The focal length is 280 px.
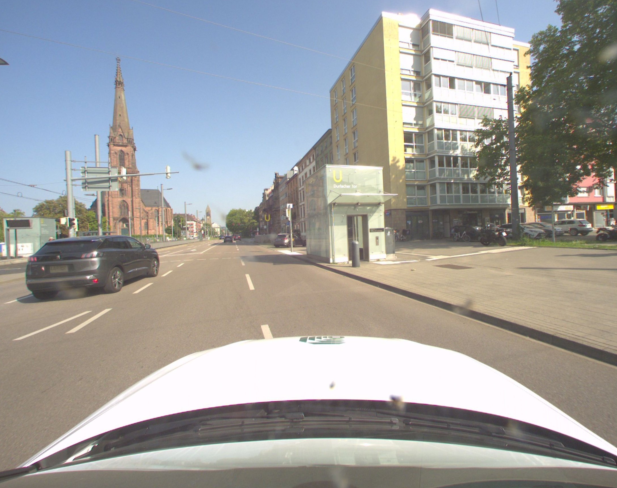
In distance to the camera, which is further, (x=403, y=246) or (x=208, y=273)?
(x=403, y=246)

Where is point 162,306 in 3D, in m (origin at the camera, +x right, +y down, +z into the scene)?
(-3.33, 1.40, 6.54)

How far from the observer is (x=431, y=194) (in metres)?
28.2

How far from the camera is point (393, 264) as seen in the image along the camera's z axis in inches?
465

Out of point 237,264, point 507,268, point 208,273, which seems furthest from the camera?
point 237,264

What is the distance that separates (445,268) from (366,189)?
472cm

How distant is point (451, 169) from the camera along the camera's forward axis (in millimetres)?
27280

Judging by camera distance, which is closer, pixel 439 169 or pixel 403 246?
pixel 403 246

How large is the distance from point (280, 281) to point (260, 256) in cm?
1074

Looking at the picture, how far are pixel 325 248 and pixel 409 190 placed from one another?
1931 cm

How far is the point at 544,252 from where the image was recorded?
40.1 feet

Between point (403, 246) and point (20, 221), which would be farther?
point (20, 221)

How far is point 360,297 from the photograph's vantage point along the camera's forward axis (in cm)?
653

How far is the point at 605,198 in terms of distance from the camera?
35.7 m

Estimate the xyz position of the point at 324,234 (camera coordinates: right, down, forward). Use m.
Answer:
(0.74, -0.44, 12.51)

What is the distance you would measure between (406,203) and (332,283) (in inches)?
861

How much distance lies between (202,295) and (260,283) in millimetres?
2008

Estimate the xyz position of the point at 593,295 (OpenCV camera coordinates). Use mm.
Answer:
(5924, 1060, 5560)

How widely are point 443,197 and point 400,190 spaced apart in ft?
14.8

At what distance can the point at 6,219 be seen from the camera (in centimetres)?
2993

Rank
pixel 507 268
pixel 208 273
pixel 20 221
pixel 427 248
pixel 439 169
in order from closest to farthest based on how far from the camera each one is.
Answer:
1. pixel 507 268
2. pixel 208 273
3. pixel 427 248
4. pixel 439 169
5. pixel 20 221

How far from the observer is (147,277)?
9814 millimetres

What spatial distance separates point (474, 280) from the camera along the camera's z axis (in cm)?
755
